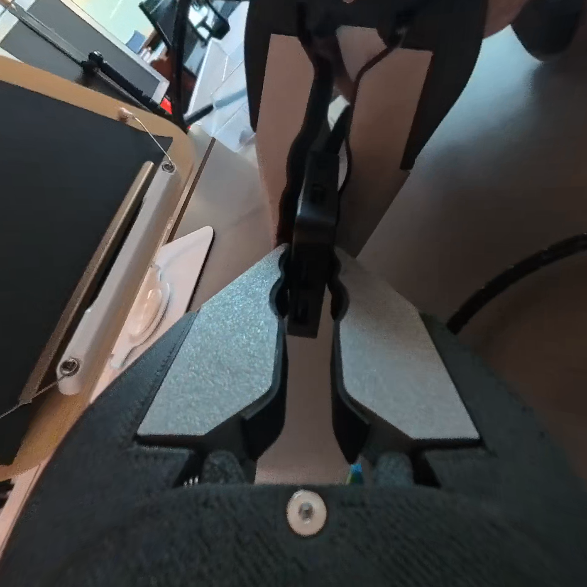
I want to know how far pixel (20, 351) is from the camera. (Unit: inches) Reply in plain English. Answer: Roughly 9.5 inches from the viewpoint.
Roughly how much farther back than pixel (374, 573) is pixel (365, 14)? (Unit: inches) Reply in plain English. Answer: Depth difference is 2.8 inches.
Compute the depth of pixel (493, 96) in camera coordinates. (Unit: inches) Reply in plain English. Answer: Looks like 8.1 inches.
